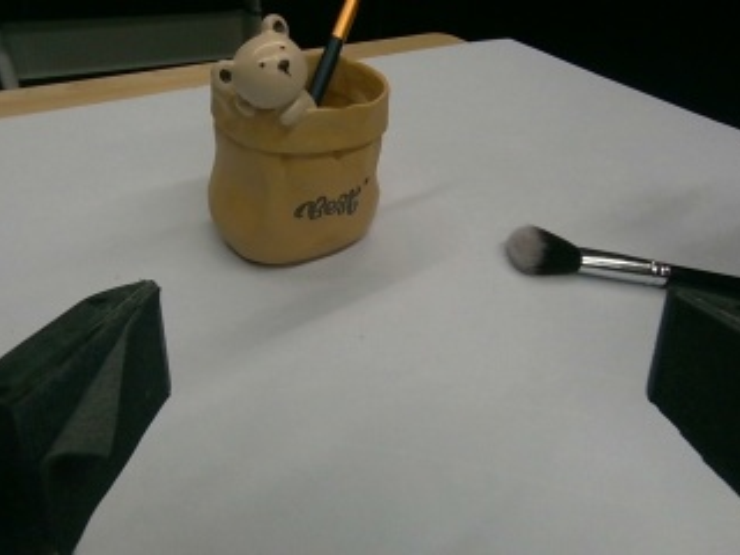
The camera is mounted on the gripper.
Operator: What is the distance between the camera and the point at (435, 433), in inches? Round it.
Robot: 7 inches
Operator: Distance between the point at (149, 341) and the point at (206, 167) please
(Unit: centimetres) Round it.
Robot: 24 centimetres
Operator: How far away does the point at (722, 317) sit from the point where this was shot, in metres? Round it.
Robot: 0.08 metres
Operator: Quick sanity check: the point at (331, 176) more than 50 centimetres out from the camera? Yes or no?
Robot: no
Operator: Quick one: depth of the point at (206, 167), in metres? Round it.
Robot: 0.30 metres
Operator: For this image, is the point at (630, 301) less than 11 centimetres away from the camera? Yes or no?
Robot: no
